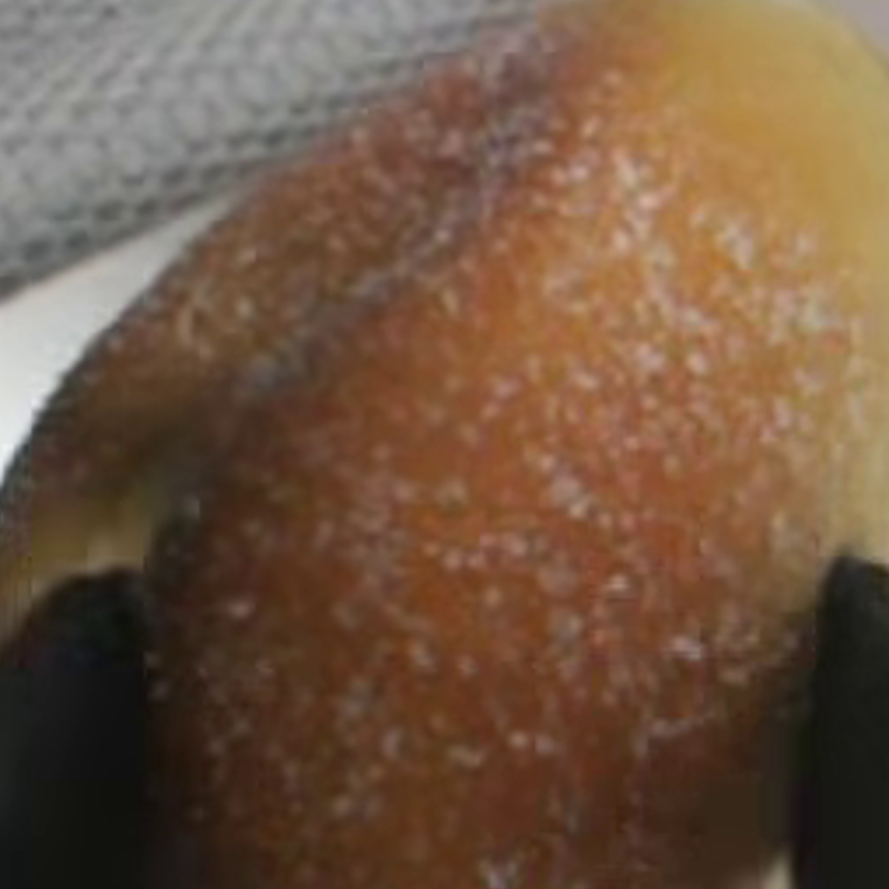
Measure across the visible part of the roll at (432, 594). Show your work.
Real size: about 5.4 cm
Edge pixels: (30, 441), (789, 730)
Size in pixels = sqrt((789 - 30)^2 + (730 - 441)^2) = 812 px
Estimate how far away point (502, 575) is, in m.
0.10
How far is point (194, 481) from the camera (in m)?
0.11
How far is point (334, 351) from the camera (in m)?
0.10
